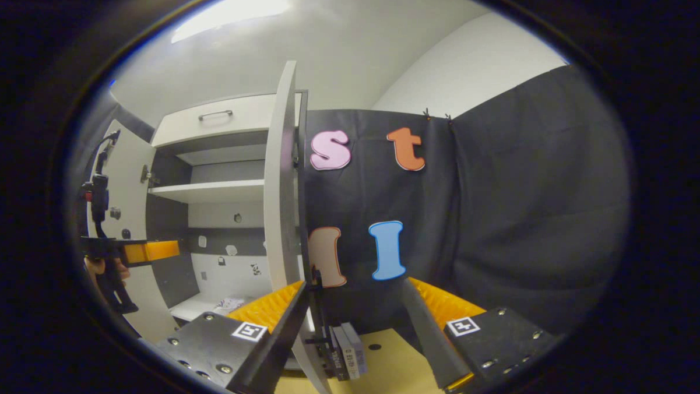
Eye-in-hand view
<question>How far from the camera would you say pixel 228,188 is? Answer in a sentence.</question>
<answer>I'd estimate 15.1 inches.</answer>
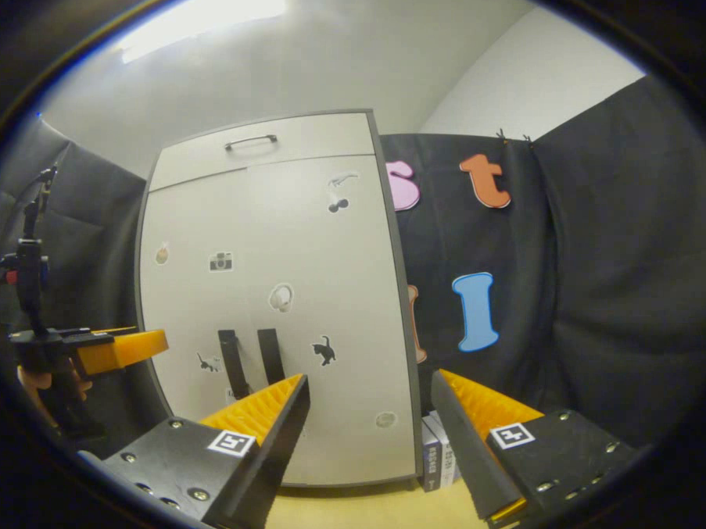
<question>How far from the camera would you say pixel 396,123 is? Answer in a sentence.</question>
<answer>I'd estimate 88.6 inches.</answer>
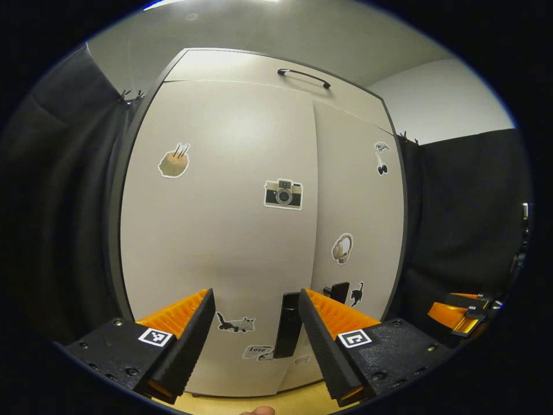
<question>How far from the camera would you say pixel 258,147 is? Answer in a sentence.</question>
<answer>I'd estimate 9.1 inches.</answer>
